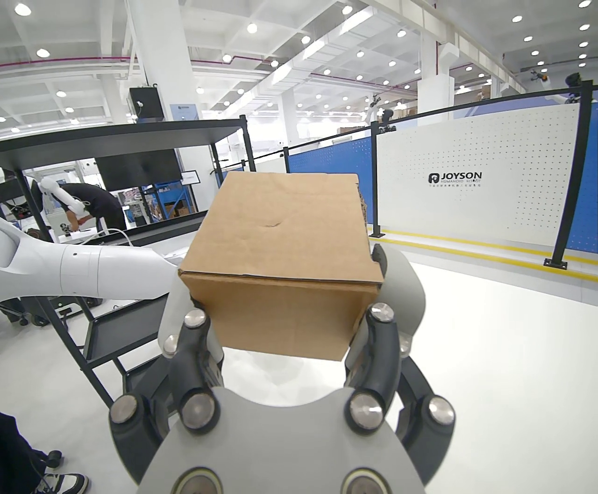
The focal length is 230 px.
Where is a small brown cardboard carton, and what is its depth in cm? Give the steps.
Position in the image: (283, 273)
Opposite edges: (182, 262), (380, 268)
Size in pixels = sqrt((380 - 182)^2 + (268 - 262)^2) = 198 px
Real size ≈ 8.0 cm
Distance from the camera = focal length * real size / size in pixels = 230 * 8.0 / 198 = 9.3 cm
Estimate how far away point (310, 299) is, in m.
0.091
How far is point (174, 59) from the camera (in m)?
2.751
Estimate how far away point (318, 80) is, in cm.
536.5
